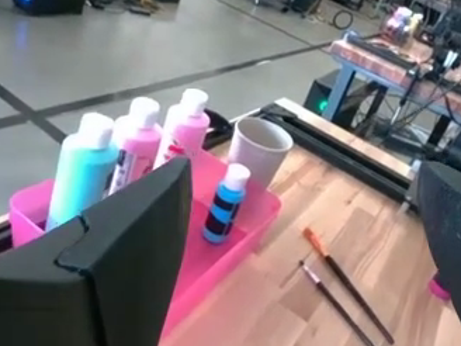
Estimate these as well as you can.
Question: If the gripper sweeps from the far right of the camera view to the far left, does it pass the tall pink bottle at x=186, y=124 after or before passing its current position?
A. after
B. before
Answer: A

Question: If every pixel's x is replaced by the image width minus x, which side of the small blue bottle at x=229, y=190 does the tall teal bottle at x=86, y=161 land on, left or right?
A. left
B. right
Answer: B

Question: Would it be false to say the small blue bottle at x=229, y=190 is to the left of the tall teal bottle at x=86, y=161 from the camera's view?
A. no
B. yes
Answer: B

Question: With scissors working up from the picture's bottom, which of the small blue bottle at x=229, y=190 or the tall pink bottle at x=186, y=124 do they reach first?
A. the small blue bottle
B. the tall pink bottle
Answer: A

